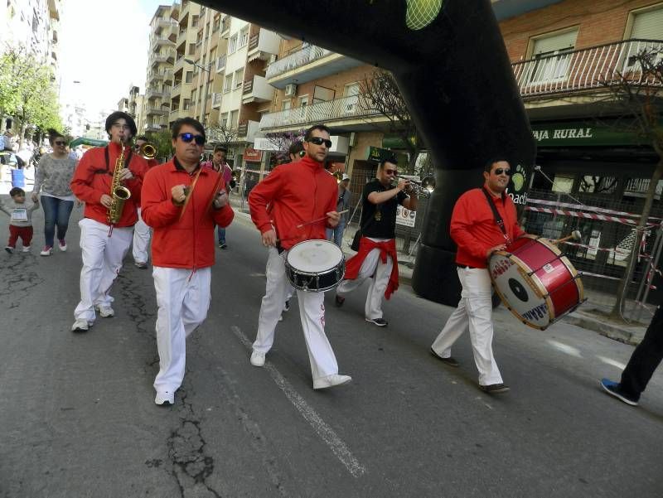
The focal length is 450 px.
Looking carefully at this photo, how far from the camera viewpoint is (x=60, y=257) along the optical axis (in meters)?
7.18

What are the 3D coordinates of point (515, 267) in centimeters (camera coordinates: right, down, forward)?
(146, 14, 358)

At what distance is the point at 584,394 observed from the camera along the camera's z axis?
4293 millimetres

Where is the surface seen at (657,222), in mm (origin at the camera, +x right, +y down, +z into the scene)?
(6928, -563, 9617)

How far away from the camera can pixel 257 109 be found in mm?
36188

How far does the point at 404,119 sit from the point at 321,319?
34.9 feet

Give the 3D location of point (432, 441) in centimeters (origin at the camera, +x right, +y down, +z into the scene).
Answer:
(68, 129, 304)

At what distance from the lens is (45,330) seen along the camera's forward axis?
4195 mm

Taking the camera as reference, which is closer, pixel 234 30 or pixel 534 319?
pixel 534 319

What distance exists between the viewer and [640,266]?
30.8ft

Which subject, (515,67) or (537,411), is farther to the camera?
(515,67)

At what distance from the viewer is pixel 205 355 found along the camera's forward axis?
13.1 ft

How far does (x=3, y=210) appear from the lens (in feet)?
23.9

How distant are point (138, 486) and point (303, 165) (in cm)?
246

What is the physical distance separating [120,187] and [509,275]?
11.2ft

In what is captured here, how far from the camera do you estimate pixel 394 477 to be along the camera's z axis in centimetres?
258

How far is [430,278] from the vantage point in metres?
7.26

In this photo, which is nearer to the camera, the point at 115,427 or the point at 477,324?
the point at 115,427

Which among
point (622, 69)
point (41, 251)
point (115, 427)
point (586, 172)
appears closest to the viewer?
point (115, 427)

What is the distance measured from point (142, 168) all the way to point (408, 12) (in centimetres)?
335

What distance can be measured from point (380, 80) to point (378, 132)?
7.95 meters

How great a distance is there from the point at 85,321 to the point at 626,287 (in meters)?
7.97

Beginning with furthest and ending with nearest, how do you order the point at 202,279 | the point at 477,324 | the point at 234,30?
the point at 234,30 > the point at 477,324 > the point at 202,279
